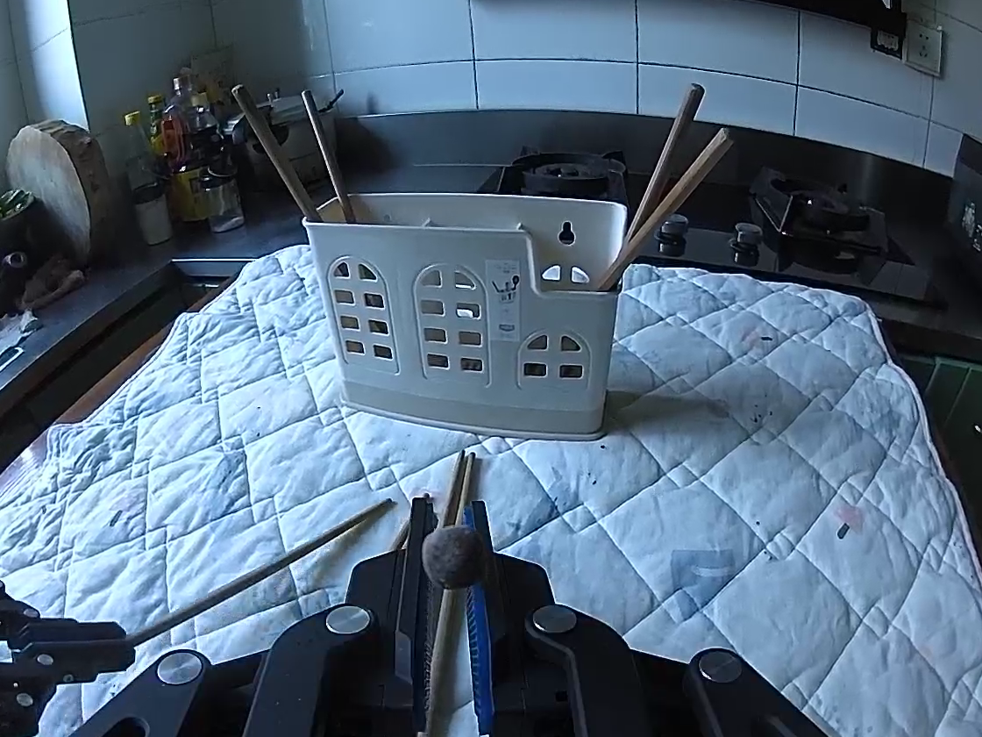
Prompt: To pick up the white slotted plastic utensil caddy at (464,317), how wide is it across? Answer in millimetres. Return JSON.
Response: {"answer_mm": 183}

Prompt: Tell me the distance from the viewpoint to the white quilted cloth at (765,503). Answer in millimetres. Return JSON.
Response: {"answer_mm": 282}

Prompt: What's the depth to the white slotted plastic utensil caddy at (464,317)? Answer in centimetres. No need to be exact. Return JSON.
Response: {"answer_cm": 32}

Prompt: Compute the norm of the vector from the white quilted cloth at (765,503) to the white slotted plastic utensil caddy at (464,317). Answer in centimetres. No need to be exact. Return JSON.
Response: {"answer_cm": 22}

